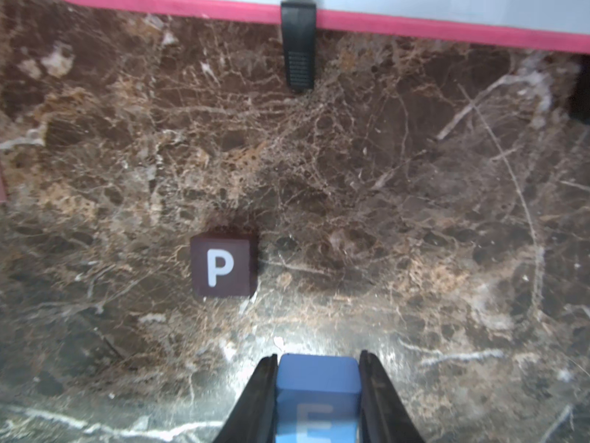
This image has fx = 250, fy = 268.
distance camera pixel (384,32) 9.7 cm
distance camera pixel (30,82) 13.8 cm
distance camera the whiteboard located at (462,30) 9.3 cm
